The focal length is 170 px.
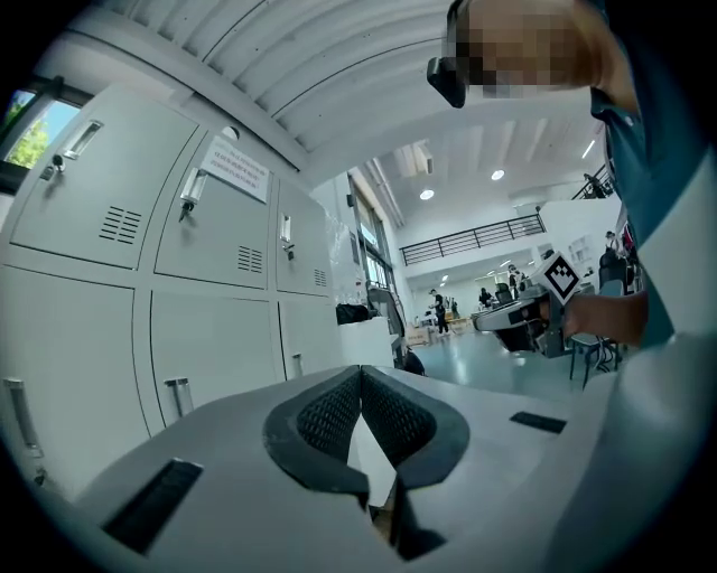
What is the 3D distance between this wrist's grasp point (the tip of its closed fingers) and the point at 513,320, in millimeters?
261

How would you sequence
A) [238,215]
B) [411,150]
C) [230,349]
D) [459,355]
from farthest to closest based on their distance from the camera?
[411,150] > [459,355] > [238,215] > [230,349]

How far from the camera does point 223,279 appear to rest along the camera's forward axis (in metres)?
0.32

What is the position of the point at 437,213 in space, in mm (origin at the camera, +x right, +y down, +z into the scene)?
(3331, -3044, 6504)

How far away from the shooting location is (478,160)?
451.3 centimetres

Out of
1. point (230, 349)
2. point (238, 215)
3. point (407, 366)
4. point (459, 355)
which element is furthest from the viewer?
point (459, 355)

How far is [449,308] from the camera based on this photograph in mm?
5858

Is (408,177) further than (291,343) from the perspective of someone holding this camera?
Yes

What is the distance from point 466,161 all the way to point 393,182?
2.82 meters

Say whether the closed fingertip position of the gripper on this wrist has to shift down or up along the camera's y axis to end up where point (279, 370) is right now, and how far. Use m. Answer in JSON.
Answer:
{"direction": "down", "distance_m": 0.173}

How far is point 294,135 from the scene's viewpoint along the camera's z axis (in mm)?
1255

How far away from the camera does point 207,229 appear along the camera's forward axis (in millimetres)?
293

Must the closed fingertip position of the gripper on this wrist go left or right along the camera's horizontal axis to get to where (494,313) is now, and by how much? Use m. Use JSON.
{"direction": "right", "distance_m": 0.215}

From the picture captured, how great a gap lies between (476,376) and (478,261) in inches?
215.93

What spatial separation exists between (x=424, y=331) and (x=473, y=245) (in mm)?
4403

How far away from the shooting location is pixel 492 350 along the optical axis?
8.694ft

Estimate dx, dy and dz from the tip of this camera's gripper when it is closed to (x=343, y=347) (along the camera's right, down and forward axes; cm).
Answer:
(-7.9, 23.1, 62.2)

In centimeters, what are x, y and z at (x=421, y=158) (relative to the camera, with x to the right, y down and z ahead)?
(198.2, -400.5, 444.0)

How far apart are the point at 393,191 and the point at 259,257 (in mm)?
6725

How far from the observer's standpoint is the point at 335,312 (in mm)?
711

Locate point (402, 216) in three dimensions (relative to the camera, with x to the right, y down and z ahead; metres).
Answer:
(1.877, -2.935, 6.860)

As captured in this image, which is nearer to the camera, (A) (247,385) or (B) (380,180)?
(A) (247,385)

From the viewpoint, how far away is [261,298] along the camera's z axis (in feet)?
1.32

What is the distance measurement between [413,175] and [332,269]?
20.024ft

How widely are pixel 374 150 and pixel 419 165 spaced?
15.867ft

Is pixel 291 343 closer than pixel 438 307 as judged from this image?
Yes

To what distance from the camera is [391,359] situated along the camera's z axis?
109.1cm
